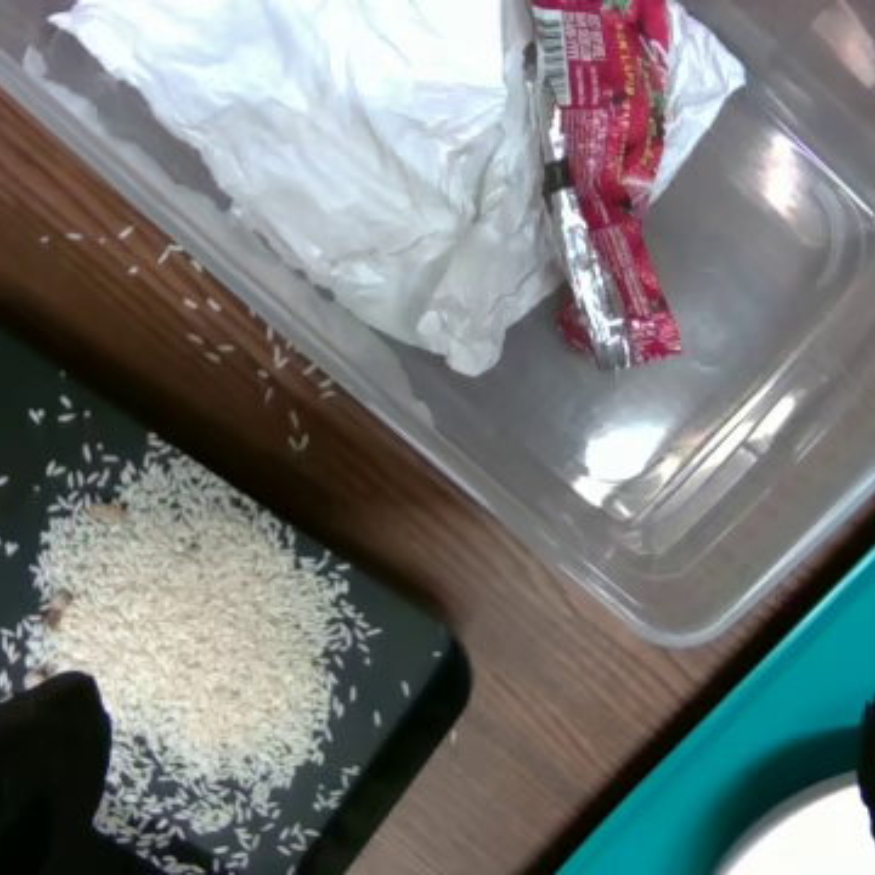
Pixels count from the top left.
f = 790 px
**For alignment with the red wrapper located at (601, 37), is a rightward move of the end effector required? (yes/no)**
Yes

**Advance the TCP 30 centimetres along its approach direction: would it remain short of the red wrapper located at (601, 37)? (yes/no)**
No

